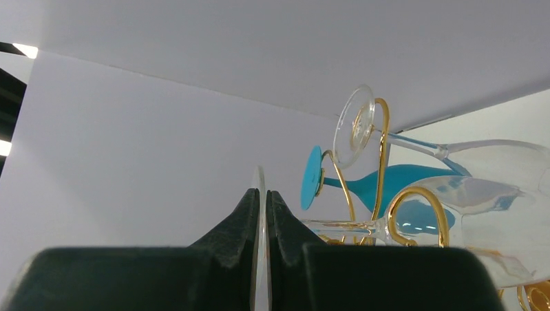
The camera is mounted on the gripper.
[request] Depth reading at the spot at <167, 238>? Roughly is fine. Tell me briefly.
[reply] About 71 cm from the camera.
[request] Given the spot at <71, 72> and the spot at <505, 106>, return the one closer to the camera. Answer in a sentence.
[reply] The nearer one is the spot at <505, 106>.
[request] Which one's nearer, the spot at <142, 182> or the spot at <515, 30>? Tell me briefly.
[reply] Looks like the spot at <515, 30>.
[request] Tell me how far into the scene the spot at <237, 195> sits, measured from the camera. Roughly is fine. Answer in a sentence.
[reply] It's 76 cm away.
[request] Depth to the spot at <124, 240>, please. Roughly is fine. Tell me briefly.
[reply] 69 cm, roughly.
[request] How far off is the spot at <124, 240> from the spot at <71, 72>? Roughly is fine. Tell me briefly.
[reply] Just about 43 cm.
